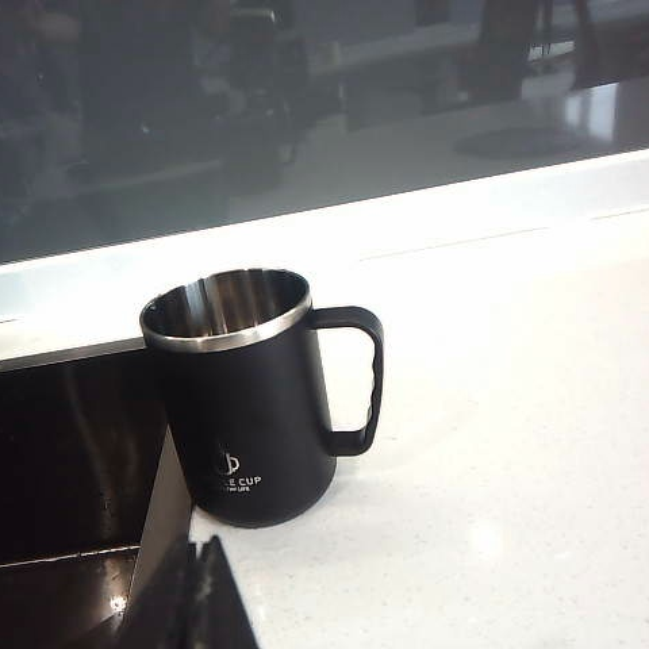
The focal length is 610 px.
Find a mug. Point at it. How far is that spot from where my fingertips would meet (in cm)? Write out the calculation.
Where the fingertips would meet: at (201, 561), depth ≈ 9.6 cm
Mug: at (231, 337), depth ≈ 26.8 cm
Ahead = object depth − fingertip depth = 26.8 − 9.6 = 17.2 cm
Right of the fingertips ≈ -0.3 cm
Down from the fingertips ≈ -3.1 cm
Distance = √(ahead² + right² + down²) = √(17.2² + (-0.3)² + (-3.1)²) = 17.5 cm
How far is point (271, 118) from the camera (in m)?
0.593
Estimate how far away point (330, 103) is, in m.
0.589
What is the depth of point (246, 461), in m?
0.294
